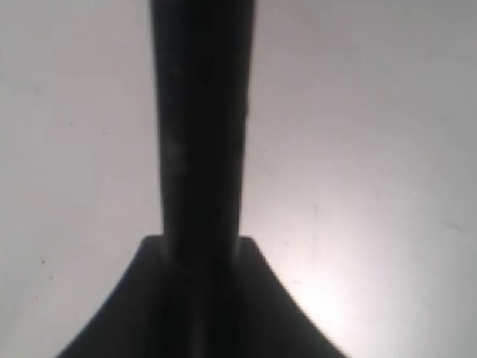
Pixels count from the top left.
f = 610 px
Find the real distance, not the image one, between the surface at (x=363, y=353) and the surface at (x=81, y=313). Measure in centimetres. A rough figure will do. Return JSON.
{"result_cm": 17}
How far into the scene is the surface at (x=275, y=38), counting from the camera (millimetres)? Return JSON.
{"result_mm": 138}
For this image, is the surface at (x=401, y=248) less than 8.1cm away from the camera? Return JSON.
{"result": false}
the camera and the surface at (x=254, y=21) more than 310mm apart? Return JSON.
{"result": false}
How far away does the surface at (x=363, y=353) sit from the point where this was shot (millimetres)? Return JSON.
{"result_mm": 228}
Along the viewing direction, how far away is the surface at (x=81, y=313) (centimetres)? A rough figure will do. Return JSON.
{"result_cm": 34}
